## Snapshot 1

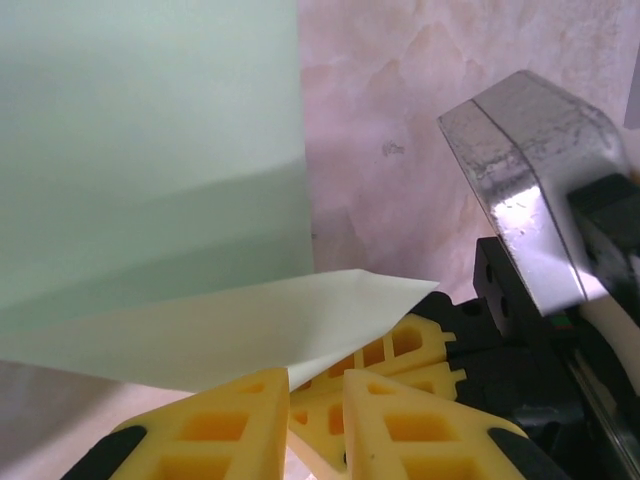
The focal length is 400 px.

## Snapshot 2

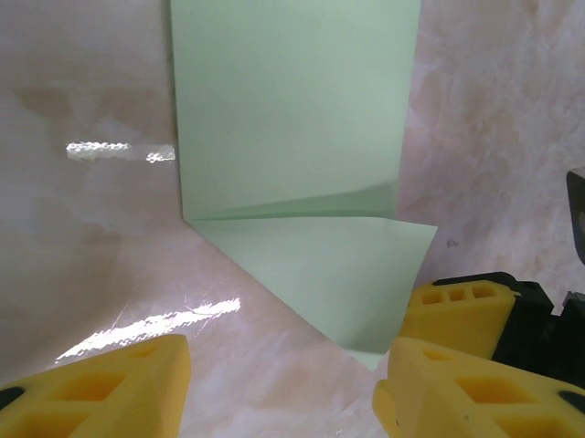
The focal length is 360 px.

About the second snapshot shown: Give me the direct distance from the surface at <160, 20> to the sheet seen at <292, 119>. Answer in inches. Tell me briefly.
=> Roughly 2.0 inches in a straight line.
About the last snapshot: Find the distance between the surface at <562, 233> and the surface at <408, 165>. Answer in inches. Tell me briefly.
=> Around 11.1 inches, point to point.
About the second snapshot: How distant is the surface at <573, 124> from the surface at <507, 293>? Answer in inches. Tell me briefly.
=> roughly 9.5 inches
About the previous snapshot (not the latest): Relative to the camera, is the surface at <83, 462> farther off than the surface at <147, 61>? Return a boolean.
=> False
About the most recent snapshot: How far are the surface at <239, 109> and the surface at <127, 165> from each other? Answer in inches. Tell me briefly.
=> Estimated: 1.5 inches.
